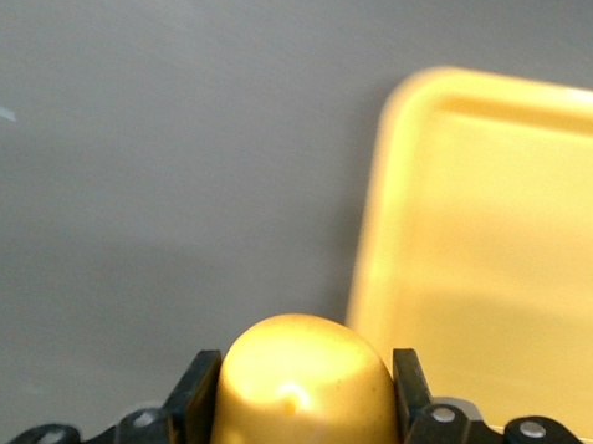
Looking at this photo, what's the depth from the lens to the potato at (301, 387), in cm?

Approximately 13.1 centimeters.

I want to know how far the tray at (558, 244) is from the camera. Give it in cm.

Approximately 30.0 centimeters.

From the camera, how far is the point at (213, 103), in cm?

Approximately 30.8 centimeters.

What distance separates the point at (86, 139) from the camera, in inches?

Approximately 12.7 inches.

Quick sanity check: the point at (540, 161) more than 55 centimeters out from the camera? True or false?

False.

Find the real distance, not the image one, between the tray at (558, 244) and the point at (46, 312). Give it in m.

Approximately 0.354 meters.

